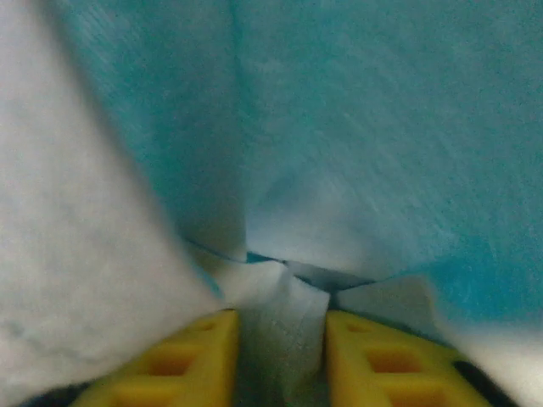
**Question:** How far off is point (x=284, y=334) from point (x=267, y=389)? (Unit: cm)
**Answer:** 1.5 cm

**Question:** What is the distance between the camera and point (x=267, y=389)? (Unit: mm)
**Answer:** 85 mm

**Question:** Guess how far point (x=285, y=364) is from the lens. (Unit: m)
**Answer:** 0.083 m

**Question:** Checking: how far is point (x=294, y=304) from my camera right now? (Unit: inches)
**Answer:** 3.4 in

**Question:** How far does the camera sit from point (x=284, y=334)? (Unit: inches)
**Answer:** 3.3 in

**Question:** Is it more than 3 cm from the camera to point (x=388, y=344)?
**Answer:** yes

